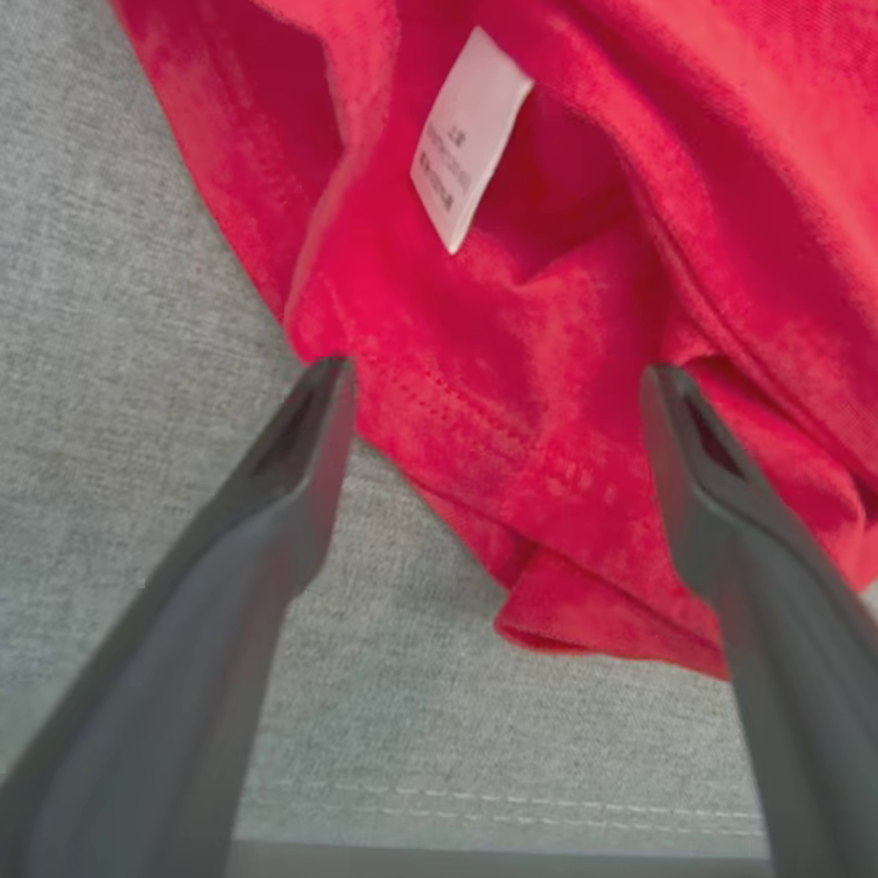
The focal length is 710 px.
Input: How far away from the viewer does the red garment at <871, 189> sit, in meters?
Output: 0.113 m
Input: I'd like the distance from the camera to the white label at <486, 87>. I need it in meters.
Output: 0.106 m
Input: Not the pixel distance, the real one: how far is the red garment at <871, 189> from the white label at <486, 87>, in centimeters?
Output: 6.4 cm
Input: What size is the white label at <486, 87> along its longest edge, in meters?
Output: 0.028 m
